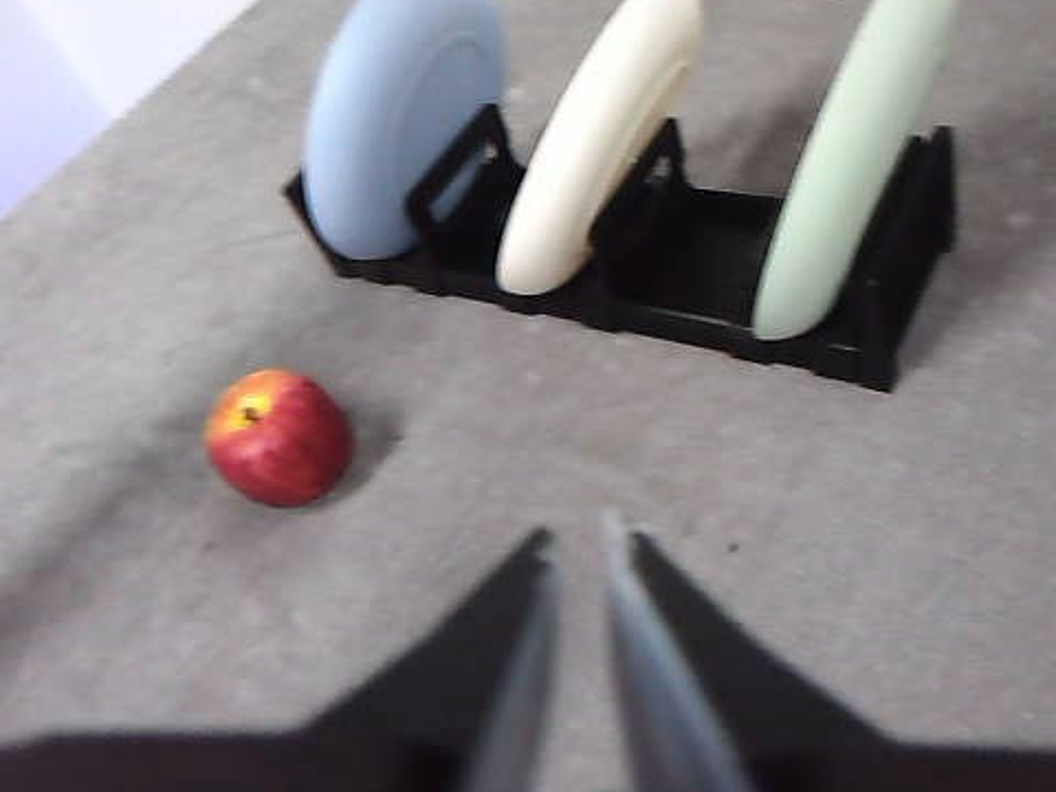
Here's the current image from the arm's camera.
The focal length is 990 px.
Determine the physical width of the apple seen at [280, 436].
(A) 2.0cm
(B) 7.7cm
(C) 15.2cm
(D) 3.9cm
(B)
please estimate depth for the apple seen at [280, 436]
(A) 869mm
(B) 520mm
(B)
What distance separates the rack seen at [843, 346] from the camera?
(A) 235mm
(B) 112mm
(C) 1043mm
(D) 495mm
(D)
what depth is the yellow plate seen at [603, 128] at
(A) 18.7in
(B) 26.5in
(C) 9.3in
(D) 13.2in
(A)
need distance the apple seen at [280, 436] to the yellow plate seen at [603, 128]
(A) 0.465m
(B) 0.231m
(B)
